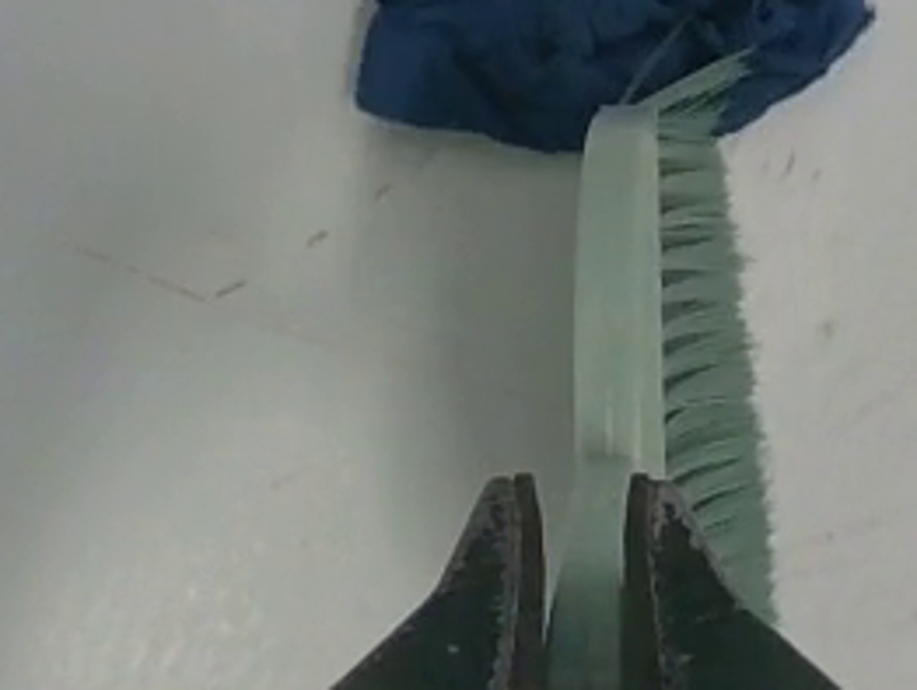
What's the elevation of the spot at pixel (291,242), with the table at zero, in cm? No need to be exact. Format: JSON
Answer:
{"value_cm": 0}
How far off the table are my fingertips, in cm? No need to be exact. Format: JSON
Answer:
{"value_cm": 12}
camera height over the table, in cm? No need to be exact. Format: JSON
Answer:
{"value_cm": 26}
